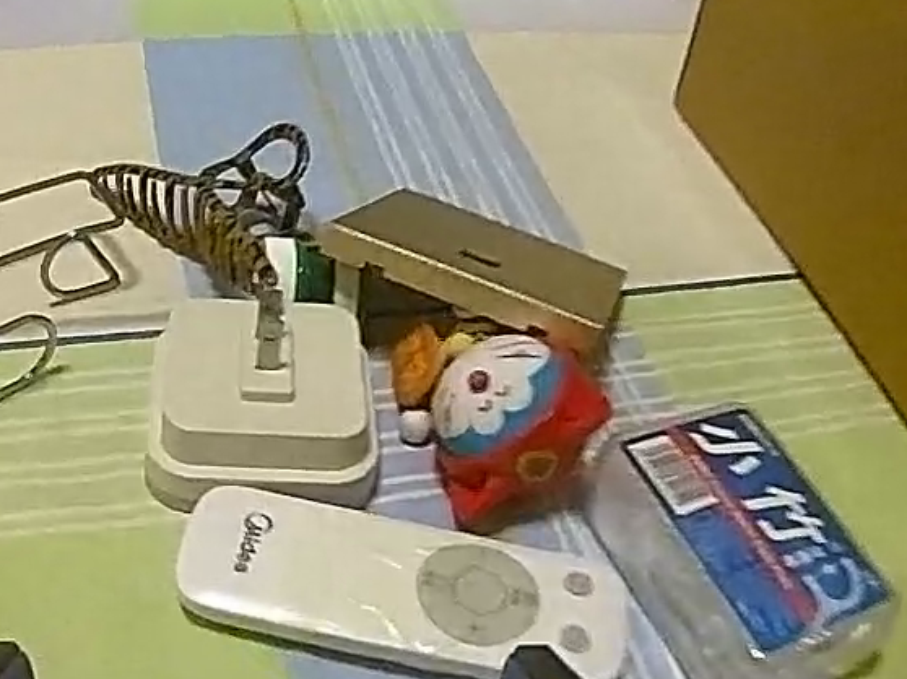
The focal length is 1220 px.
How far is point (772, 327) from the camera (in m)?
0.411
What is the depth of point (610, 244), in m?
0.436
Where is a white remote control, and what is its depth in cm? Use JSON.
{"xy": [399, 587], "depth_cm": 30.2}
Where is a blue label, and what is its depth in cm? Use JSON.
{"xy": [756, 554], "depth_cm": 29.8}
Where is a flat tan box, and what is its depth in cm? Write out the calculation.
Location: (472, 270)
Edges: (339, 214), (616, 318)
Size in pixels = √((616 − 339)² + (318 − 214)²) = 296 px
Physical size ≈ 9.0 cm
Distance from the camera = focal length × physical size ÷ size in pixels = 1220 × 9.0 ÷ 296 = 37.1 cm
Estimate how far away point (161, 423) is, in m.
0.325
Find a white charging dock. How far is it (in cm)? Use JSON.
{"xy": [259, 408], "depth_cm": 32.6}
